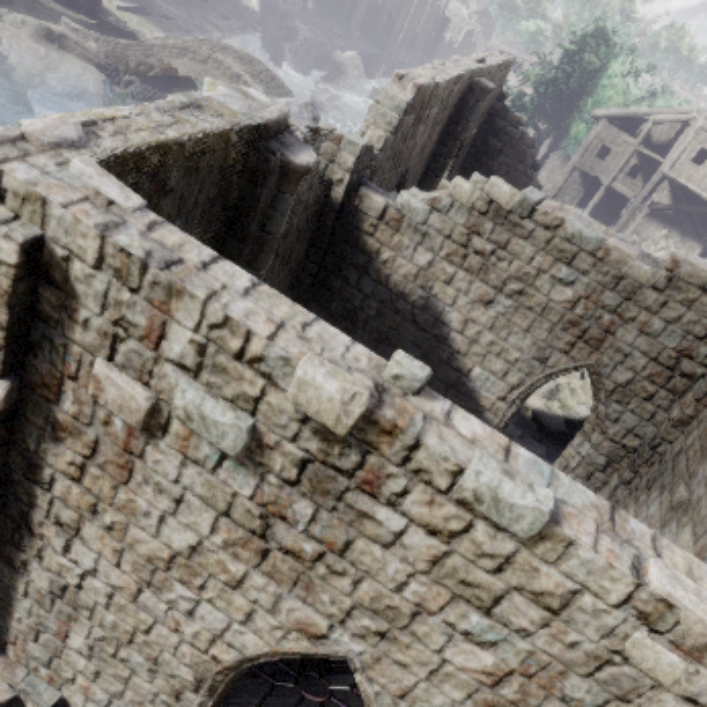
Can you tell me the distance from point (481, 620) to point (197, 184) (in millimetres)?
6229

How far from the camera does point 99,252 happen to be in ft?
17.9

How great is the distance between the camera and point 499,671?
18.6ft

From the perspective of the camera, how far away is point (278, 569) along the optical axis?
6.20 m

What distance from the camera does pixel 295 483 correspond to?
18.5 ft

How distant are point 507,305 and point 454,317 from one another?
121cm

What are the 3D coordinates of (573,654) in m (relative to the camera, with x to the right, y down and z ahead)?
(1.85, 2.55, 5.25)

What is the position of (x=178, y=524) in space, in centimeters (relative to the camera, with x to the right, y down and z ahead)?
(-176, 174, 639)

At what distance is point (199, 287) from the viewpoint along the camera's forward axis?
5361mm

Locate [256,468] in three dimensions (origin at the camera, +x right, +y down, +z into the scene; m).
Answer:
(-0.87, 1.05, 5.73)

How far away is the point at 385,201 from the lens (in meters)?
14.5

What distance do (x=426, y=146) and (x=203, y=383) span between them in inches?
681

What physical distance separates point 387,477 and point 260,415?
1189 millimetres

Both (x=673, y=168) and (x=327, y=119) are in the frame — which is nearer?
(x=673, y=168)

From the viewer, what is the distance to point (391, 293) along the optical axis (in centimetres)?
1531

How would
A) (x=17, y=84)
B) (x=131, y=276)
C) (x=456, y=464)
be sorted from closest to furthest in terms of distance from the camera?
1. (x=456, y=464)
2. (x=131, y=276)
3. (x=17, y=84)

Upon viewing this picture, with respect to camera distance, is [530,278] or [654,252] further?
[654,252]

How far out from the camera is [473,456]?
5.03 meters

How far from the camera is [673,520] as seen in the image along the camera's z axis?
39.0ft

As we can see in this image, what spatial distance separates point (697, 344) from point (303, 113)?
8.86m

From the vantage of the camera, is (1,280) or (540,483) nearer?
(540,483)

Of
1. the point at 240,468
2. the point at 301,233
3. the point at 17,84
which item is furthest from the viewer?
the point at 17,84

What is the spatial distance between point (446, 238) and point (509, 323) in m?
2.33
